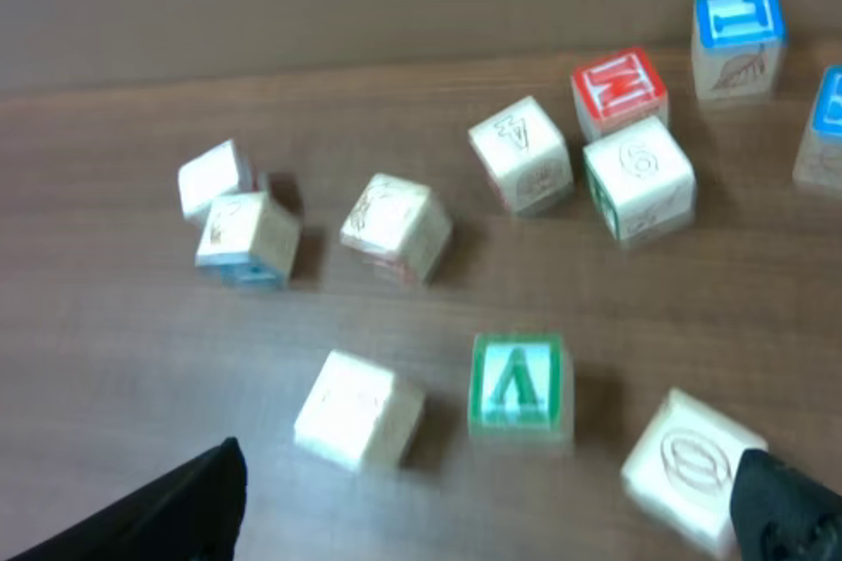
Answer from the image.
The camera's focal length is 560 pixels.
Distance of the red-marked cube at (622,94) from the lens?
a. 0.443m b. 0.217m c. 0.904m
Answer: b.
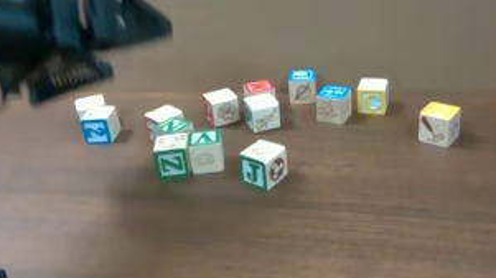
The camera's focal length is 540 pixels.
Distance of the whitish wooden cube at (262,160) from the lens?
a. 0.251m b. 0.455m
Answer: b.
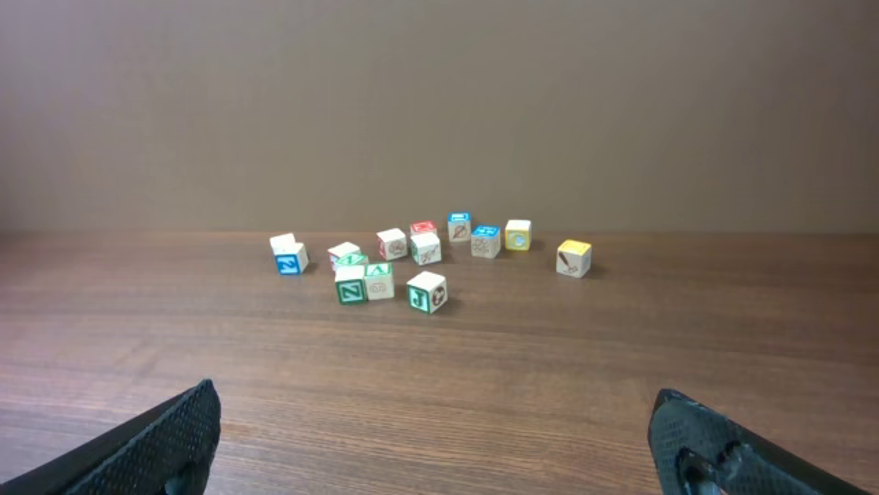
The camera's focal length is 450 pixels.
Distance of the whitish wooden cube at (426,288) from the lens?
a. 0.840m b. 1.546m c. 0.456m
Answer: c.
